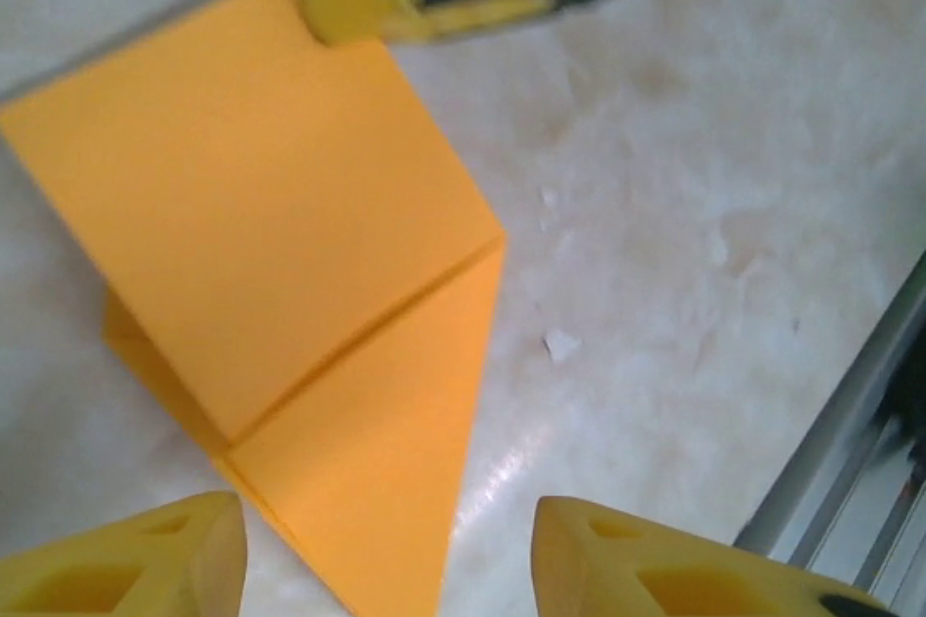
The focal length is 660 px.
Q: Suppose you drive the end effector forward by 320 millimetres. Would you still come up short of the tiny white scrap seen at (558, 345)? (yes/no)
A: no
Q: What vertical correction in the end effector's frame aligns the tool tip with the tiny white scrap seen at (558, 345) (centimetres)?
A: It's 5.1 centimetres down in the gripper's frame.
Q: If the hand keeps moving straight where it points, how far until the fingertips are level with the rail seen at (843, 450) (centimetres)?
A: 14.6 centimetres from the fingertips.
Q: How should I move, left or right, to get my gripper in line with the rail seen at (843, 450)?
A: Going by the photo, right.
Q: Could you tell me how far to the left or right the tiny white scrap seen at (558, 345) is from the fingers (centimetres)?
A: I'd say 6.2 centimetres to the right.
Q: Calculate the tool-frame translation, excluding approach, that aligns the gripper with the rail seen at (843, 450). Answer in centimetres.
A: Shift 19.1 centimetres to the right and 10.8 centimetres down.
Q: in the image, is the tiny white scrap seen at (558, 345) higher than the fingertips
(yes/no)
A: Yes.
